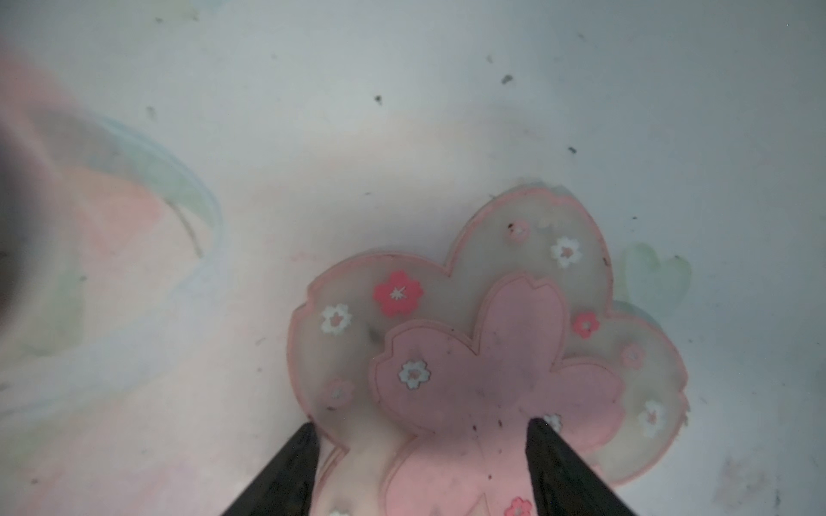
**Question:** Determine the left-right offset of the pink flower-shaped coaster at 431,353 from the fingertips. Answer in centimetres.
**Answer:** right: 0.5 centimetres

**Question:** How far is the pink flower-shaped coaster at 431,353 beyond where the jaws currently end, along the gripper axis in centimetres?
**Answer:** 1.6 centimetres

